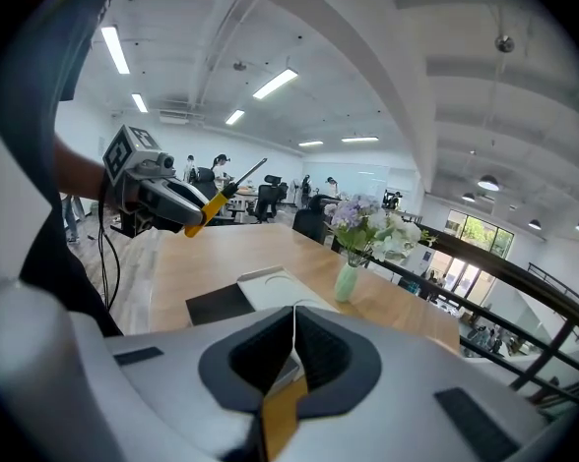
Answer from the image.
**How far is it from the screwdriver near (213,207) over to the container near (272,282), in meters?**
Around 0.25 m.

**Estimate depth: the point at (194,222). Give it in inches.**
Around 7 in.

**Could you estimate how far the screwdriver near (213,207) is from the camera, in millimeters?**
Around 192 mm.

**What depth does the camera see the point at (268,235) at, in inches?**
Around 35 in.

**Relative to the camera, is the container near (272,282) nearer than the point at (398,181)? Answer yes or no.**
Yes.

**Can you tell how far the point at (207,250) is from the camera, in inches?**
Around 24 in.

